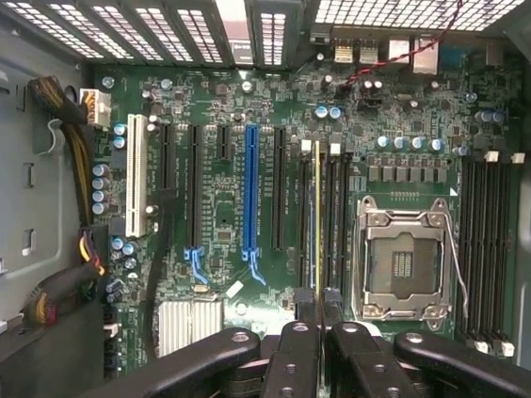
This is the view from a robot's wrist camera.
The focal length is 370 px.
**Give me the width of the CPU socket, please. [centimetres] A rough figure will do.**
8 centimetres

**please estimate depth for the CPU socket
[centimetres] A rough figure will do.**
28 centimetres

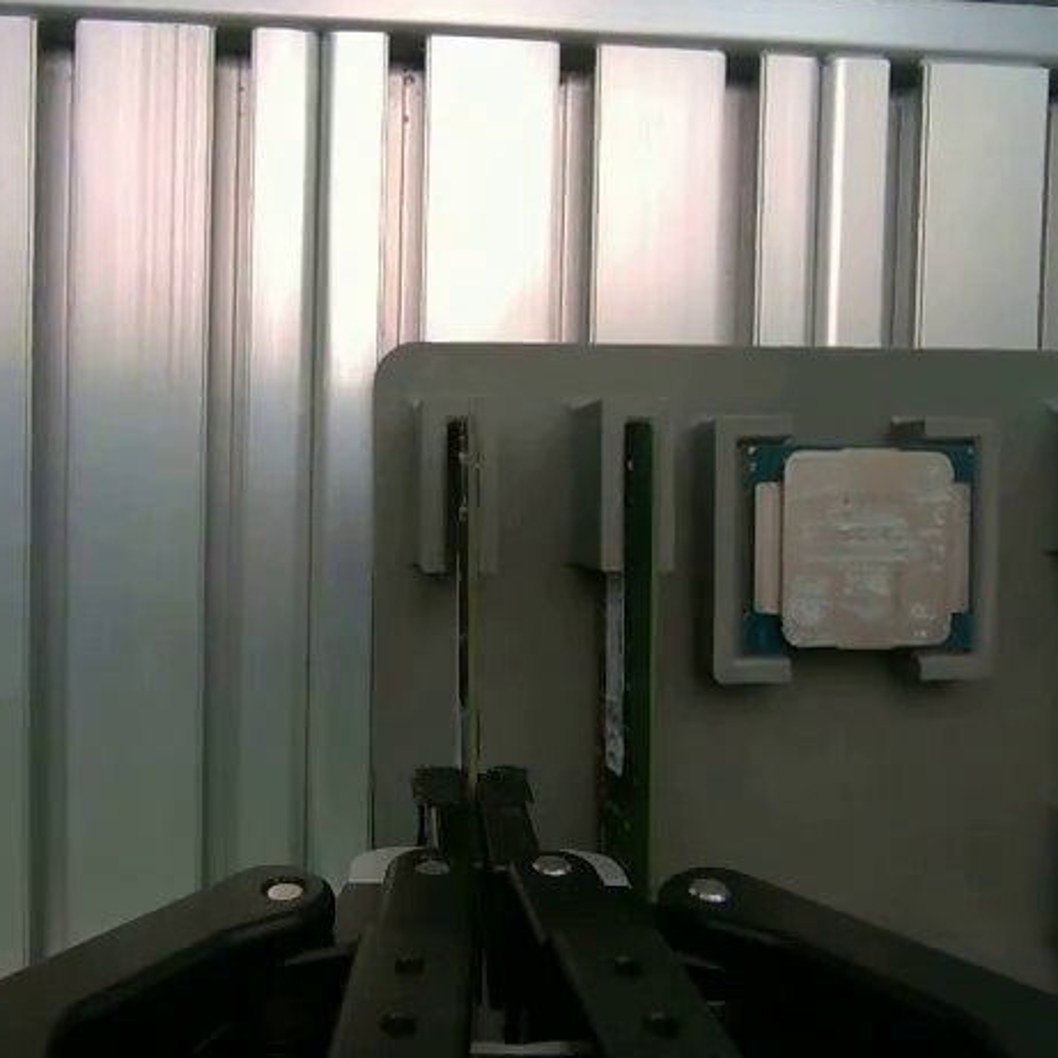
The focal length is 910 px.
**Give me the width of the square silver processor, please. [centimetres] A rough figure will do.**
4 centimetres

**please estimate depth for the grey holder
[centimetres] A rough figure will do.**
21 centimetres

